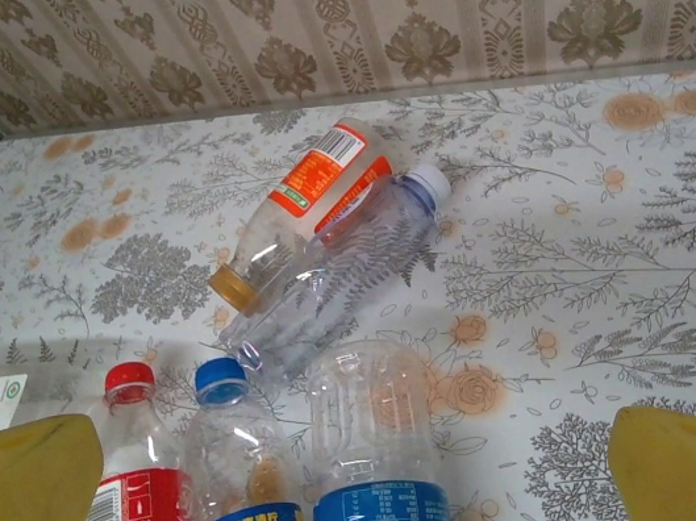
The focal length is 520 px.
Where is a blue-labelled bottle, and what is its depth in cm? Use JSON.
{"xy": [241, 486], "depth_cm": 28.5}
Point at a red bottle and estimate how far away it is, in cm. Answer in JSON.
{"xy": [132, 519], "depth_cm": 25.9}
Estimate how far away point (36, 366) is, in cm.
41.1
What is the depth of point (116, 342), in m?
0.406
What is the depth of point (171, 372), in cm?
37.0
